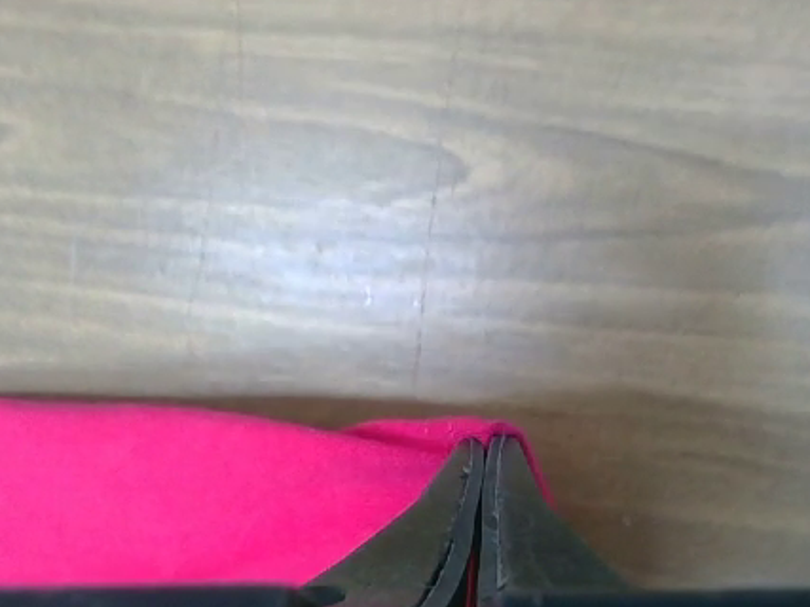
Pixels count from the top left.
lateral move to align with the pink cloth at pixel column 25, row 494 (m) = left 0.150
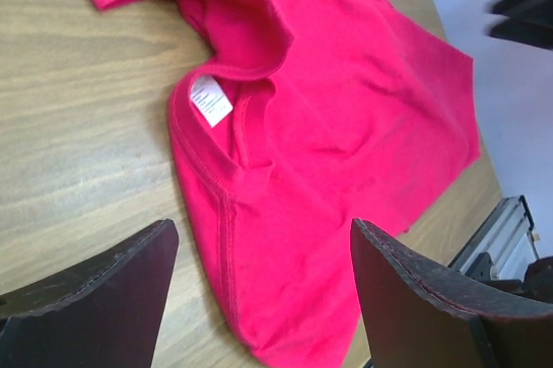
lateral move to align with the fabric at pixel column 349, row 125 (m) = right 0.080
